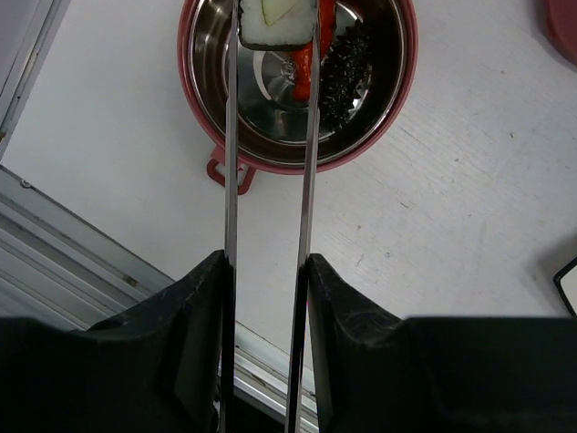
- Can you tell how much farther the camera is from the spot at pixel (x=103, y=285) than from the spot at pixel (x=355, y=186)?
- Something like 5.2 centimetres.
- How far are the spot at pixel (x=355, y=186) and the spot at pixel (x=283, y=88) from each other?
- Looks like 9.6 centimetres.
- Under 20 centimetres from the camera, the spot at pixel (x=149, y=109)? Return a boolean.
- False
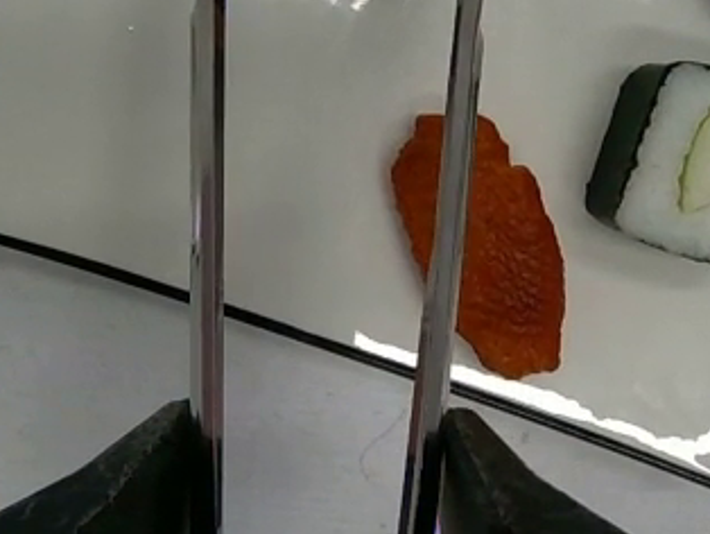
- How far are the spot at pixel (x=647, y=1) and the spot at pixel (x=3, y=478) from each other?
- Looks like 20.7 centimetres.
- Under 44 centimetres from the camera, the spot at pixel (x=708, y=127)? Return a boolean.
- True
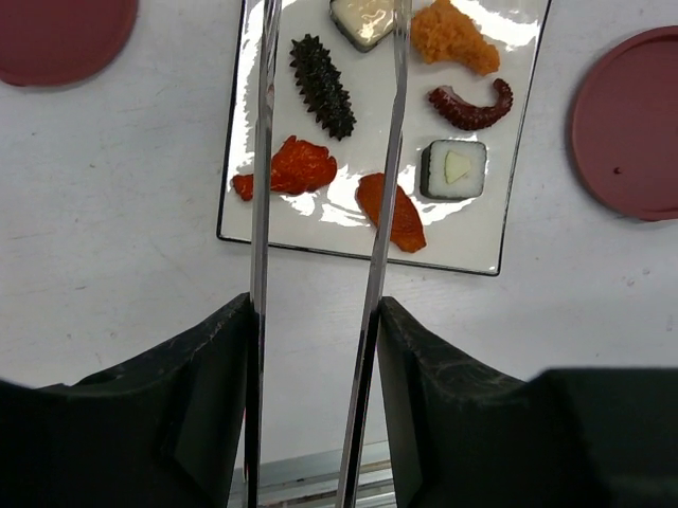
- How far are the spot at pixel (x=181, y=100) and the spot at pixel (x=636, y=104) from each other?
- Looks like 35.2 centimetres.
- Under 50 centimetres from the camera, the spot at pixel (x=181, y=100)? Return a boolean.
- True
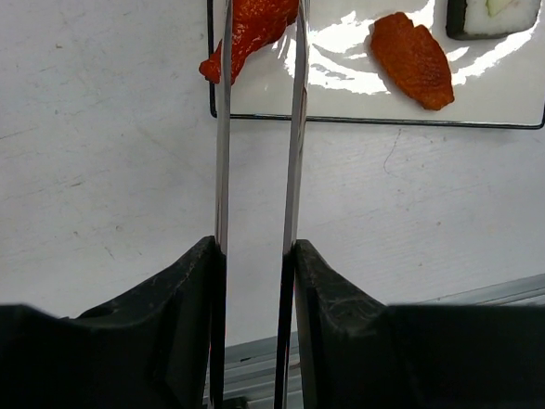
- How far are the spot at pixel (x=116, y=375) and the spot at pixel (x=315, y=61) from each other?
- Looks like 21.6 centimetres.
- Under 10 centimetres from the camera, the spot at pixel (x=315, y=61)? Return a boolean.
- False
